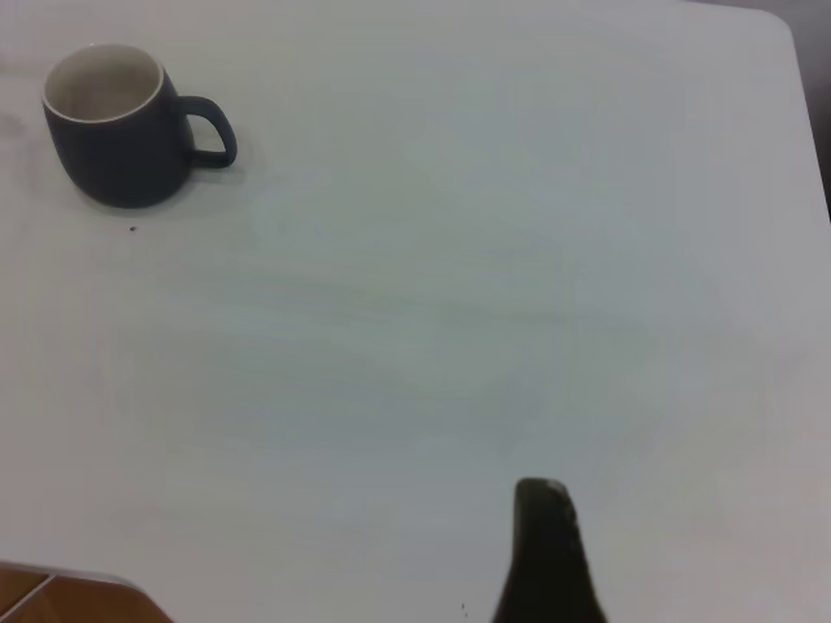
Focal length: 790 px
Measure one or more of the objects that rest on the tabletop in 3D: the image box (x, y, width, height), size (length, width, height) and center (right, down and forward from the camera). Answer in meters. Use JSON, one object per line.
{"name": "dark gray mug", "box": [43, 44, 193, 164], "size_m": [0.113, 0.068, 0.093], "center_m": [-0.190, -0.125, 0.562]}

